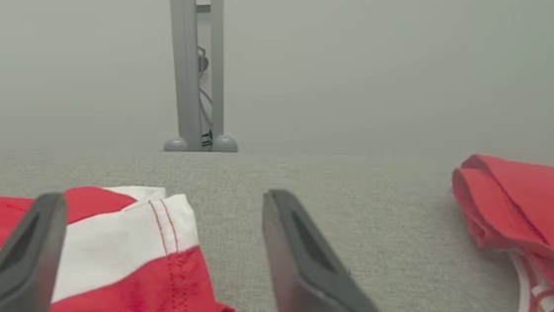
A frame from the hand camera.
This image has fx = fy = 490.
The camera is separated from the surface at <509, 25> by 69 cm.
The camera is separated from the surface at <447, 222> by 35 cm.
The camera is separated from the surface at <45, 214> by 9 cm.
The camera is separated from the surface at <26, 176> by 40 cm.
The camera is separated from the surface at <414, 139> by 76 cm.
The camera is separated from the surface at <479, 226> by 31 cm.
